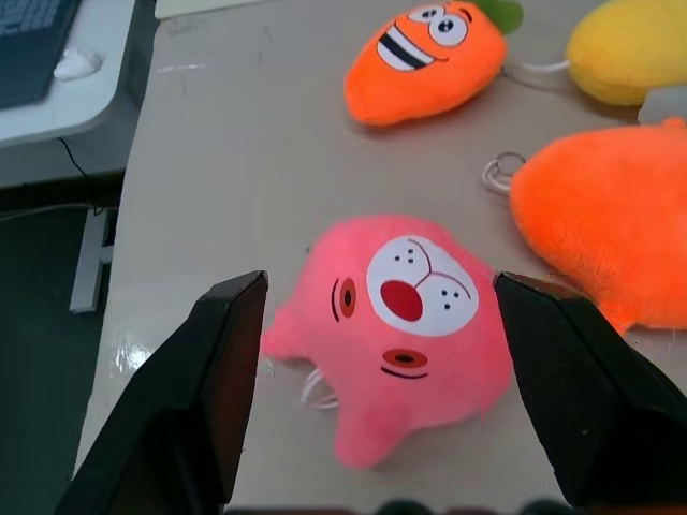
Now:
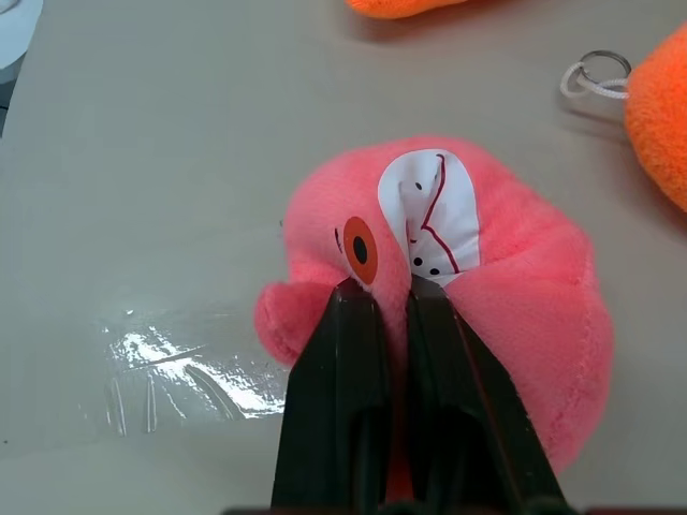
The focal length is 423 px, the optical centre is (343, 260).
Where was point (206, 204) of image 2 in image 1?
[262, 239]
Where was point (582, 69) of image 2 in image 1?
[497, 164]
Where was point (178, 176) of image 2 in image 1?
[244, 220]
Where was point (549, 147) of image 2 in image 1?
[472, 212]
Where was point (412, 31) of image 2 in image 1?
[395, 131]
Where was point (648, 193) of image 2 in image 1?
[528, 242]
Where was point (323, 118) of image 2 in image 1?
[336, 187]
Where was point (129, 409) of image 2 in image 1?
hidden
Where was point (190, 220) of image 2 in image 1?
[252, 248]
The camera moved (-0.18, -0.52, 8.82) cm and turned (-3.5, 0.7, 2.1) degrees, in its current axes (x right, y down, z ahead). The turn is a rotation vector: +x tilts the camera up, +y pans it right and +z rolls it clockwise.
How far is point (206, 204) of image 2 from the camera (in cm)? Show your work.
In image 1: (262, 239)
Lens distortion: small
With the camera's turn undone = (262, 239) rotated by (3.5, -0.7, -2.1) degrees = (255, 216)
Parallax in x = 255 − 206 = 49 px
Pixels from centre = 255 − 343 = -88 px
Depth = (focal length × move right − pixels from centre × move ahead) ÷ parallax = (423 × (-0.18) − (-88) × 8.82) ÷ 49 = (-76.14 − (-776.16)) ÷ 49 = 700.02 ÷ 49 = 14.3 cm
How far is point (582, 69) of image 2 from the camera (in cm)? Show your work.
In image 1: (497, 164)
Lens distortion: small
With the camera's turn undone = (497, 164) rotated by (3.5, -0.7, -2.1) degrees = (489, 131)
Parallax in x = 489 − 582 = -93 px
Pixels from centre = 489 − 343 = 146 px
Depth = (focal length × move right − pixels from centre × move ahead) ÷ parallax = (423 × (-0.18) − 146 × 8.82) ÷ (-93) = (-76.14 − 1287.72) ÷ (-93) = -1363.86 ÷ (-93) = 14.7 cm
